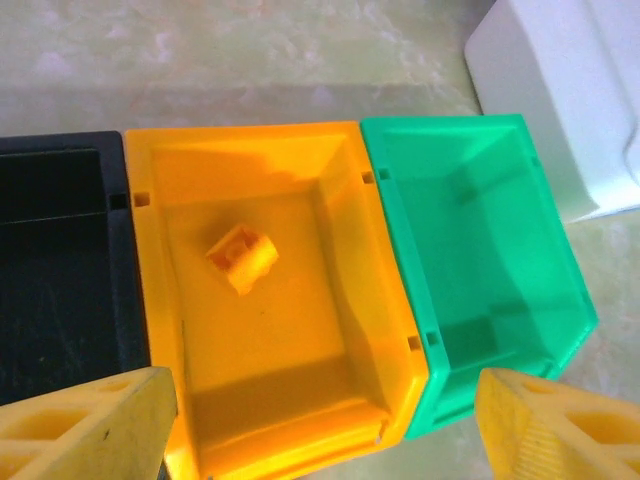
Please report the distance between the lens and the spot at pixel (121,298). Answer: About 16.0cm
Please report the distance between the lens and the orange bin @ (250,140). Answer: About 19.6cm
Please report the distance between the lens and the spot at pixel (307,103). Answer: About 30.4cm
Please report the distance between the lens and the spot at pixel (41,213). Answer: About 22.0cm
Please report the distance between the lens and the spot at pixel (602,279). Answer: About 34.8cm
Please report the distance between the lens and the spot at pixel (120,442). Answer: About 6.8cm
